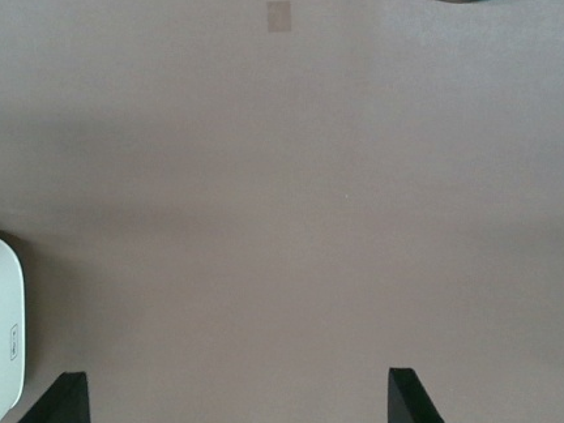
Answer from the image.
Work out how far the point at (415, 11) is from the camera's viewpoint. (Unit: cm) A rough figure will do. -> 50 centimeters
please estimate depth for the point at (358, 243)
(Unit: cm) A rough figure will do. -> 57 centimeters
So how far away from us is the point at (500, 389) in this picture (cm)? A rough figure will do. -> 63 centimeters
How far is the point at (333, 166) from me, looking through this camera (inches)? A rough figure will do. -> 22 inches
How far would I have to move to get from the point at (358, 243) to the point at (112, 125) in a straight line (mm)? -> 297 millimeters
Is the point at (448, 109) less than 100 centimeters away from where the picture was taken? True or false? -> true
